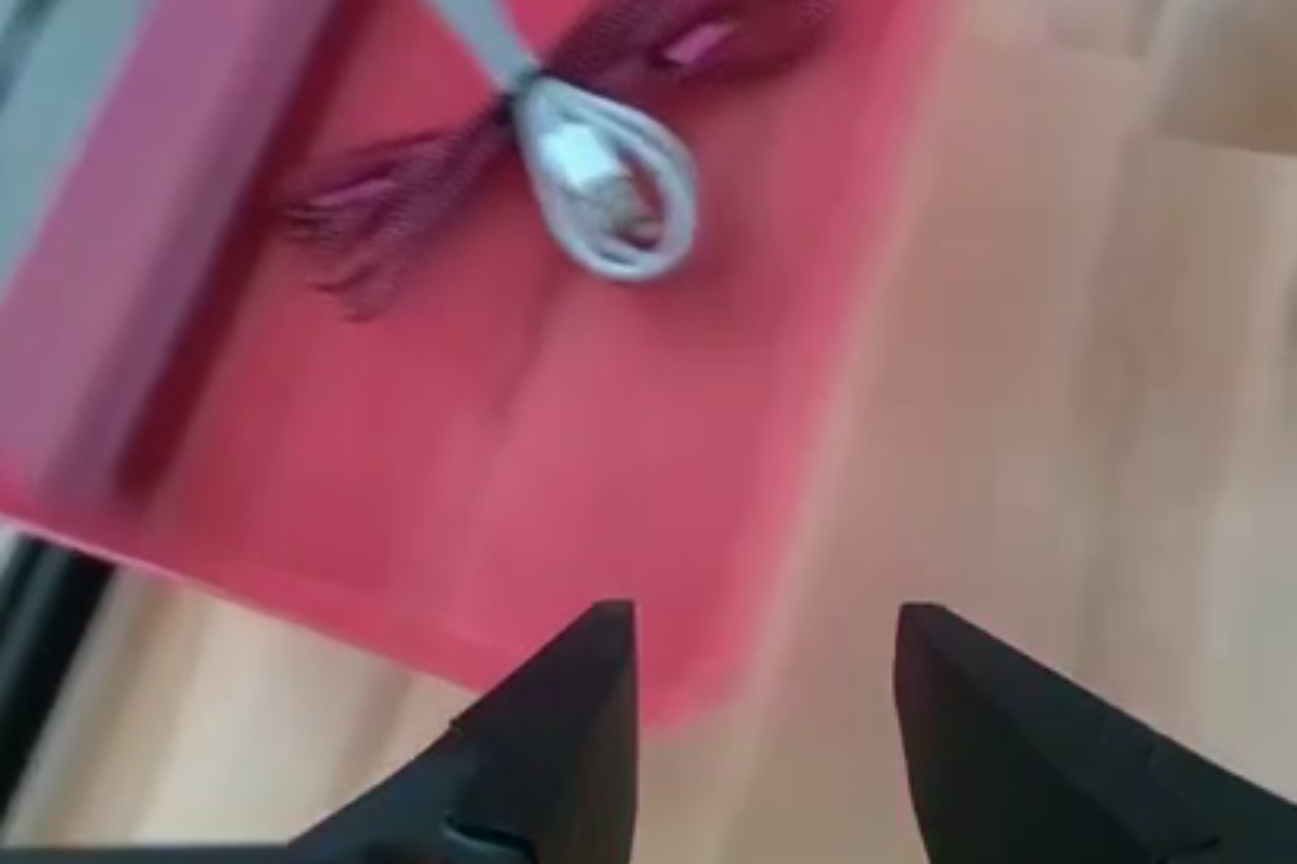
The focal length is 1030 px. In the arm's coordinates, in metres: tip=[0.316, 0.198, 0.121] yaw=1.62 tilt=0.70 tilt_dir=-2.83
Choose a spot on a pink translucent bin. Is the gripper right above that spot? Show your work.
Pink translucent bin: pixel (514, 454)
Where the gripper would land: (870, 739)
Gap right in the picture ≈ -0.085 m
Gap up in the picture ≈ 0.071 m
Picture right, in the arm's axes = (cos(yaw), sin(yaw)) = (cos(1.62), sin(1.62)) = (-0.049, 0.999)
Picture up, in the arm's axes = (-sin(yaw), cos(yaw)) = (-0.999, -0.049)
Move = gap right × picture right + gap up × picture up = -0.085 × (-0.049, 0.999) + 0.071 × (-0.999, -0.049) = (-0.067, -0.088) m
Goal = tip + move = (0.316, 0.198) + (-0.067, -0.088) = (0.249, 0.110) m
Length of the move = √((-0.067)² + (-0.088)²) = 0.111 m
Lined up (within 0.02 m)? 0.111 ≥ 0.02, so no
